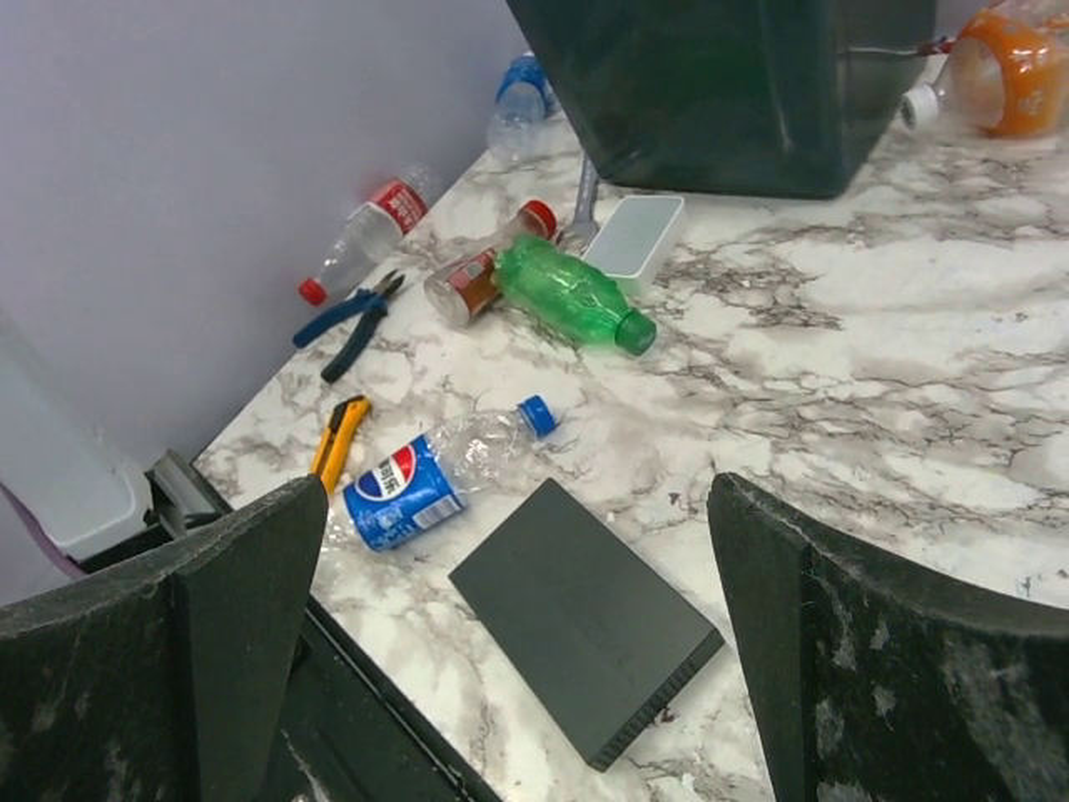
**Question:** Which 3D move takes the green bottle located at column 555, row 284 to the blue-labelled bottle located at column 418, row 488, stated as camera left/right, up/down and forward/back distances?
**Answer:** left 10.3 cm, down 16.1 cm and back 5.7 cm

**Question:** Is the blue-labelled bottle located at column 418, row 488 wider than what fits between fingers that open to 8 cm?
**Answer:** no

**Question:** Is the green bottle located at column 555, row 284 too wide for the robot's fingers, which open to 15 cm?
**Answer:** no

